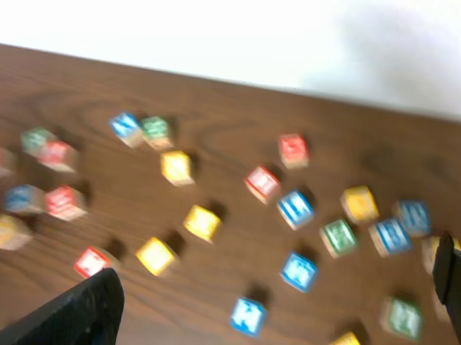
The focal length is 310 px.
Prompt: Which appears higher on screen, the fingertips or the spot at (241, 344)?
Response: the fingertips

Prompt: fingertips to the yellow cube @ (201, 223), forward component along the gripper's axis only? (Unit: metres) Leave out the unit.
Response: 0.243

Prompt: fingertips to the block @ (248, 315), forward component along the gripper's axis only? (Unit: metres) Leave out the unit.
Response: 0.171

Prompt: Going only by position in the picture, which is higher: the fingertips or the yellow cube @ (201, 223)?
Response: the yellow cube @ (201, 223)

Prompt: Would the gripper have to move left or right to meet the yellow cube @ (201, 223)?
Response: left

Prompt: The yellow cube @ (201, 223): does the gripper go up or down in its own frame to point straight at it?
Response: down

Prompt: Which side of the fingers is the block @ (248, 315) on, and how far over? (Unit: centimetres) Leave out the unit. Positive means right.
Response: -2.4

